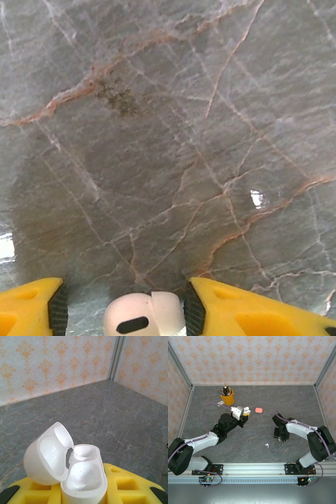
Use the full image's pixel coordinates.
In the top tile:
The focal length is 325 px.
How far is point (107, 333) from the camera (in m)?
0.088
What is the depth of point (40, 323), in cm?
6.7
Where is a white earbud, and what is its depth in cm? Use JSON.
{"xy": [142, 322], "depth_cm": 8.4}
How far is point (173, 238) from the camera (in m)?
0.087
